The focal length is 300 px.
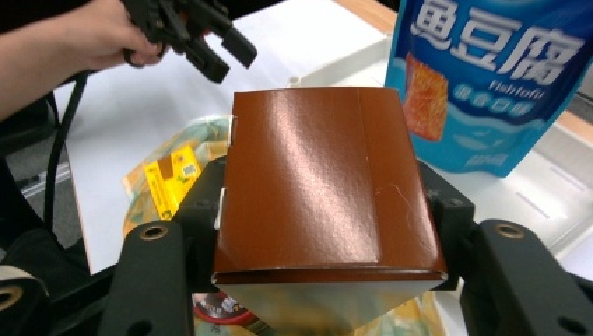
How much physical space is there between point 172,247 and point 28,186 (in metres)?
1.543

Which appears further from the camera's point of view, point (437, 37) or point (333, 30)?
point (333, 30)

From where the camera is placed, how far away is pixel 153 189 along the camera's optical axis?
0.749ft

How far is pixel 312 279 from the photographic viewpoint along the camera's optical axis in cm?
6.8

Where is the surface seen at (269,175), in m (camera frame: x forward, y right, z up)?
(0.082, -0.007, -0.002)

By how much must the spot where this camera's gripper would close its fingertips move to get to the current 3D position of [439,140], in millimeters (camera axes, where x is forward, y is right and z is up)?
(200, 140, 37)

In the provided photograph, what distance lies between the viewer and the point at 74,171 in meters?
0.390

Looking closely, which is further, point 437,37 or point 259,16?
point 259,16

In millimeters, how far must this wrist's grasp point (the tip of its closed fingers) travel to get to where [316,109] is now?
32

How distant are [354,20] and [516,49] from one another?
35.3 cm

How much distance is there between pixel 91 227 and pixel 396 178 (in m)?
0.370

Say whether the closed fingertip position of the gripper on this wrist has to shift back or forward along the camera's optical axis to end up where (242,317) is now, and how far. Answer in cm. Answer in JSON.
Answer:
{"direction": "forward", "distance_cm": 9.2}

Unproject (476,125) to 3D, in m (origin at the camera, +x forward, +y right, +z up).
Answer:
(0.277, 0.167, 0.040)

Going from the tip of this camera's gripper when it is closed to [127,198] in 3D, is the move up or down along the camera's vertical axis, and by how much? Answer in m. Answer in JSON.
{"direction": "down", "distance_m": 0.026}

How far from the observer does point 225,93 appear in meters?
0.448

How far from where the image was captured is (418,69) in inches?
11.23

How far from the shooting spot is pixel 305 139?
89 mm

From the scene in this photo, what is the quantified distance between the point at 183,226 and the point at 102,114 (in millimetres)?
464

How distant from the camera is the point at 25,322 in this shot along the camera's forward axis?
0.052m

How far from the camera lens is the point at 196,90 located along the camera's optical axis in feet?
1.506

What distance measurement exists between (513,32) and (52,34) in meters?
0.424

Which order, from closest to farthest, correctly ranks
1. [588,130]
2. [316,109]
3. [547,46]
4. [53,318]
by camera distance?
1. [53,318]
2. [316,109]
3. [547,46]
4. [588,130]

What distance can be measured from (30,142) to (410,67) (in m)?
0.452

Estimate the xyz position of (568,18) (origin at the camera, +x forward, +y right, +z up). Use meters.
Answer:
(0.196, 0.178, 0.097)

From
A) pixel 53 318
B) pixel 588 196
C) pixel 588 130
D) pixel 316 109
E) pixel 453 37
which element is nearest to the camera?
pixel 53 318

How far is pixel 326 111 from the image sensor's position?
9.5cm

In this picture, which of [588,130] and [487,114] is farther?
[588,130]
